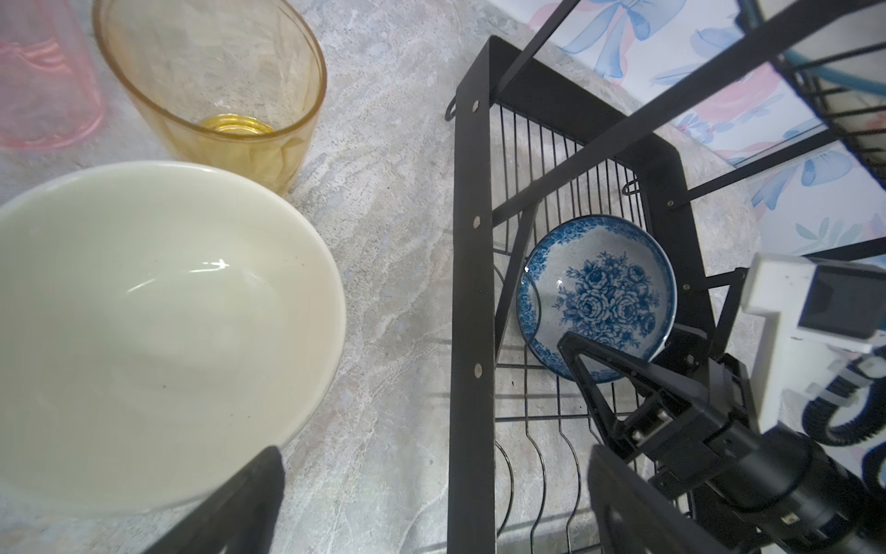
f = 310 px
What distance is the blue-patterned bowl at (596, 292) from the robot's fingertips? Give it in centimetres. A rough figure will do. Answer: About 21 cm.
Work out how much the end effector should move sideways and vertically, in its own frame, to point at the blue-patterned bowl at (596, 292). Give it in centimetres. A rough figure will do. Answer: Right 13 cm, down 3 cm.
